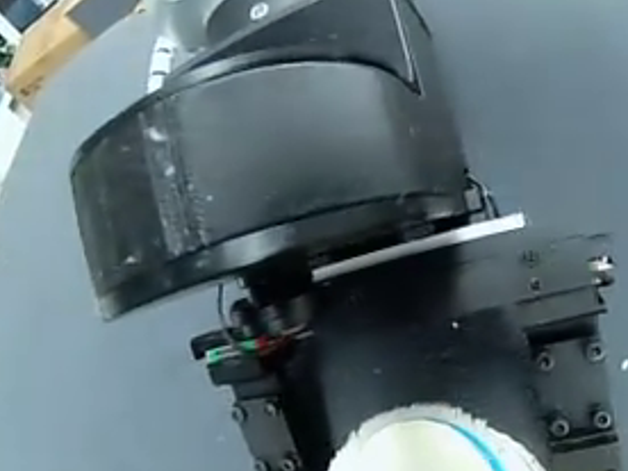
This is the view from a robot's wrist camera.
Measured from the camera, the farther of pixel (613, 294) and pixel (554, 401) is pixel (613, 294).
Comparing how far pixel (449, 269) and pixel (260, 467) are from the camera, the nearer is pixel (449, 269).
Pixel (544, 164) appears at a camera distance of 19.3 cm.
